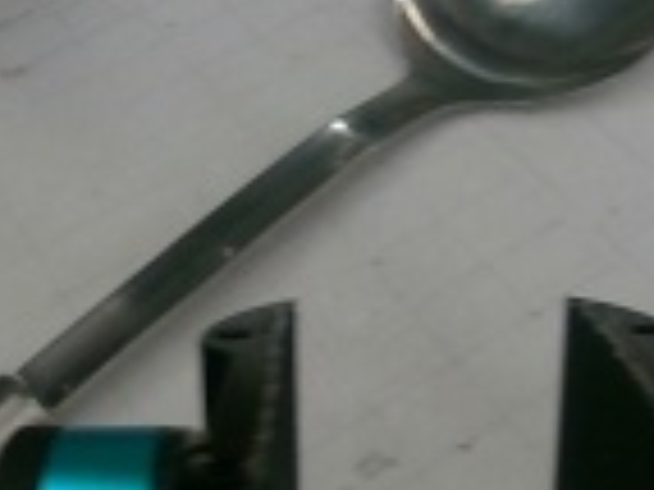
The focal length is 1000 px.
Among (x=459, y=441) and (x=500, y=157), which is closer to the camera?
(x=459, y=441)

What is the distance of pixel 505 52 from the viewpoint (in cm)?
28.7

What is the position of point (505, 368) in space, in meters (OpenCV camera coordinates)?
(0.042, 0.030, 0.235)

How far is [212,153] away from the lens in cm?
29.5

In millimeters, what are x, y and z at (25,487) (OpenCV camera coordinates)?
(-24, 19, 76)

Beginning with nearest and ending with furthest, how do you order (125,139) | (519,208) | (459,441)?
(459,441) < (519,208) < (125,139)

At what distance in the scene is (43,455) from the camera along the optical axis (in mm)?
79

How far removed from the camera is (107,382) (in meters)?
0.246

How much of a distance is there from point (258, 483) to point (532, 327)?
0.176 m

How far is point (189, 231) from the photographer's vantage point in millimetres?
259

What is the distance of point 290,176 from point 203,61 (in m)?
0.073

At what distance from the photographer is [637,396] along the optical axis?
8.2 cm

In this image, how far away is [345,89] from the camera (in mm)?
306

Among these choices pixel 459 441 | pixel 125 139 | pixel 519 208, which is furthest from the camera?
pixel 125 139

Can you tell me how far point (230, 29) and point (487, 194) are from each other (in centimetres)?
11.1

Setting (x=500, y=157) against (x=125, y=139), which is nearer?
(x=500, y=157)

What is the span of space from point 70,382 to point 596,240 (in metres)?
0.136

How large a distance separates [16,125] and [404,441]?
16.6cm

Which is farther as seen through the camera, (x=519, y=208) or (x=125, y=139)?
(x=125, y=139)

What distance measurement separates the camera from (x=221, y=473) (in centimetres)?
7.5

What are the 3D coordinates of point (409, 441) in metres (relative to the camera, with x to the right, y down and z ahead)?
(0.019, 0.045, 0.225)

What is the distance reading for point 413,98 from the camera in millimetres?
288

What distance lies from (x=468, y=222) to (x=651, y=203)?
48 millimetres
